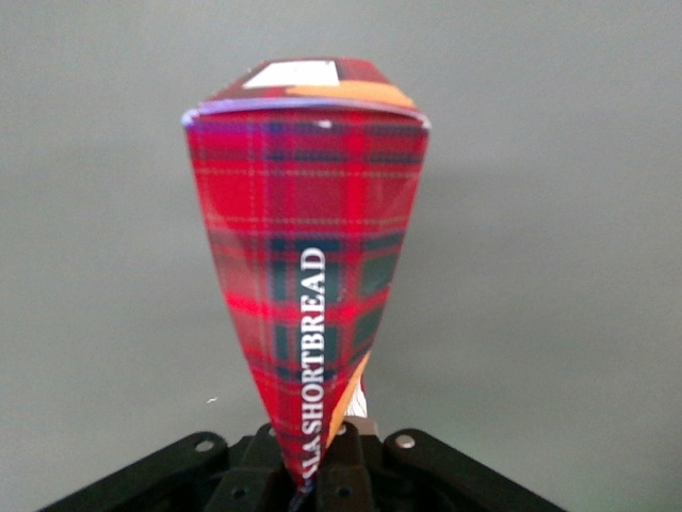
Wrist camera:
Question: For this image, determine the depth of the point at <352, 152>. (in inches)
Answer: 2.4in.

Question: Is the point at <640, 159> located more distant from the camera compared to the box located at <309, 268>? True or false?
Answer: True.

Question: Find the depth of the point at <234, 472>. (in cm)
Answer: 9.2cm.

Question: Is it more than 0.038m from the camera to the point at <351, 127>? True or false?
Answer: True.

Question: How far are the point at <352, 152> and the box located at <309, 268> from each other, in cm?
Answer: 2.0cm.

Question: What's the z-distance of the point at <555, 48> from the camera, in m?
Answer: 0.295m.

